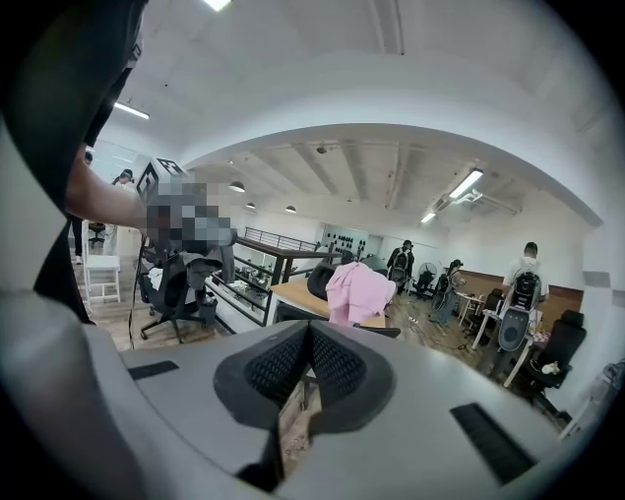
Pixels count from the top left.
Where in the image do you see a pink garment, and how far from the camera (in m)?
<357, 291>, 0.39 m

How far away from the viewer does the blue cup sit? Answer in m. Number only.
Not found.

